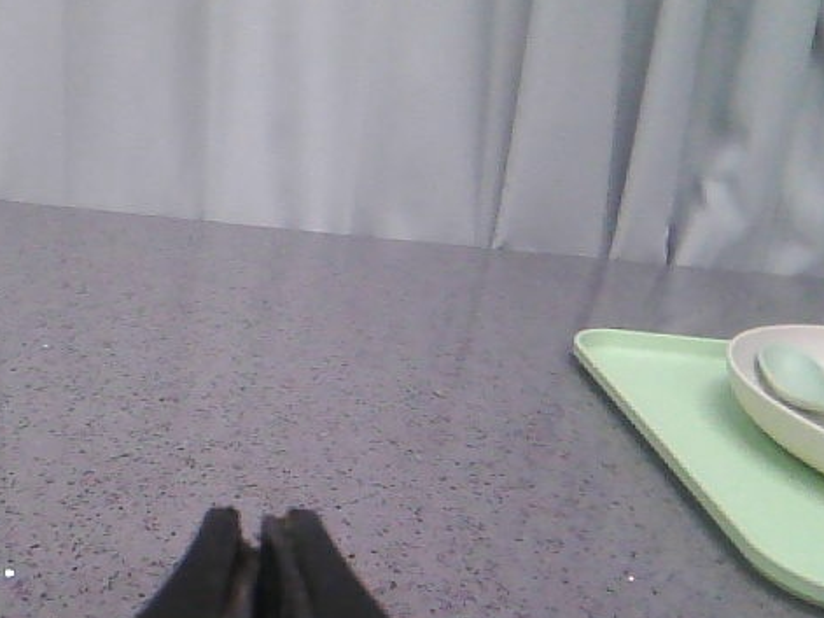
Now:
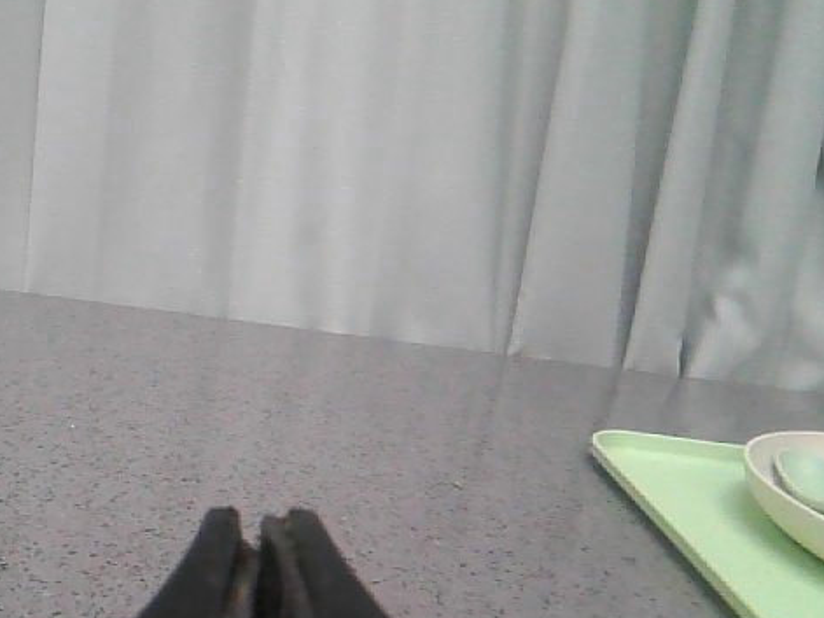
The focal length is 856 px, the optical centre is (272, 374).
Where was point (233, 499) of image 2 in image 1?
[212, 420]
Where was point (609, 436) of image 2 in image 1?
[593, 336]
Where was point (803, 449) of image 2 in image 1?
[787, 343]
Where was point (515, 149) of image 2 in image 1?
[501, 30]
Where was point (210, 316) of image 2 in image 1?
[187, 217]
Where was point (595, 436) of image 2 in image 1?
[578, 337]
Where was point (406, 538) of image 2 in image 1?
[387, 452]
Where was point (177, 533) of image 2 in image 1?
[156, 457]
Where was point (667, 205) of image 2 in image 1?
[659, 87]
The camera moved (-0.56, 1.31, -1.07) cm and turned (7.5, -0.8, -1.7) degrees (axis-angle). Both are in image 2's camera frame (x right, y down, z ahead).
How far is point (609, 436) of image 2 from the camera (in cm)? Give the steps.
Same point in image 1: (593, 336)
Lens distortion: small
With the camera's turn undone = (593, 336) rotated by (-7.5, 0.8, 1.7) degrees = (607, 458)
Disparity in y = 458 - 436 = 22 px
Pixels from centre = 458 - 374 = 84 px
Depth = (focal length * move down - pixels from centre * move ahead) / disparity = (856 * 1.31 - 84 * (-1.07)) / 22 = (1121.36 - (-89.88)) / 22 = 1211.24 / 22 = 55.1 cm
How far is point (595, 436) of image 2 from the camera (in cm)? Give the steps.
Same point in image 1: (578, 337)
Lens distortion: small
With the camera's turn undone = (578, 337) rotated by (-7.5, 0.8, 1.7) degrees = (592, 459)
Disparity in y = 459 - 436 = 23 px
Pixels from centre = 459 - 374 = 85 px
Depth = (focal length * move down - pixels from centre * move ahead) / disparity = (856 * 1.31 - 85 * (-1.07)) / 23 = (1121.36 - (-90.95)) / 23 = 1212.31 / 23 = 52.7 cm
